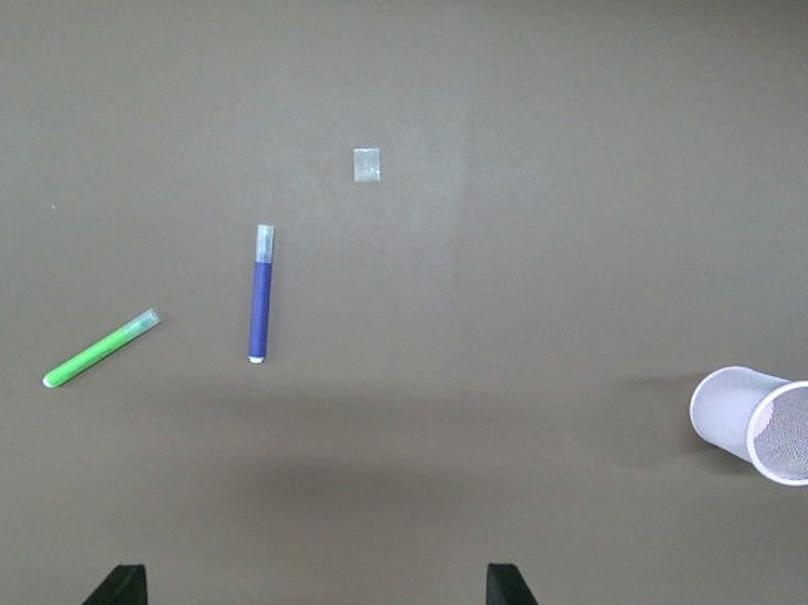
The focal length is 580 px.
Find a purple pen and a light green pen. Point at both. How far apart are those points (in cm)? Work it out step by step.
Purple pen: at (265, 231), depth ≈ 54.7 cm
Light green pen: at (139, 324), depth ≈ 56.0 cm
Offset in the image plane ≈ 15.3 cm
Depth offset = 56.0 − 54.7 = 1.3 cm
Total distance = √(offset in the image plane² + depth offset²) = √(15.3² + 1.3²) = 15.4 cm
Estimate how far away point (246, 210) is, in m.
0.548
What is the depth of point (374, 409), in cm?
57.5
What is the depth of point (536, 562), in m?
0.596
